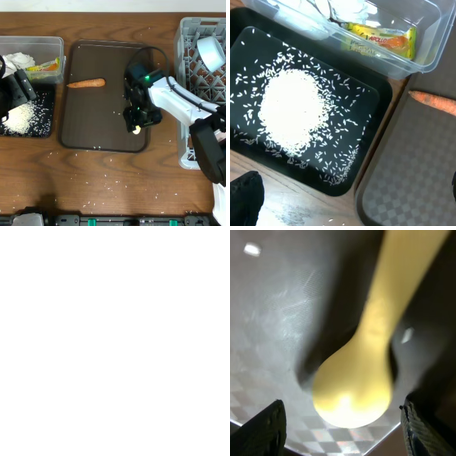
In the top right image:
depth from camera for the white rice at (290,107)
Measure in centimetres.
About 34.6 centimetres from the camera.
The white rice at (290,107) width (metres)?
It measures about 0.099 metres.
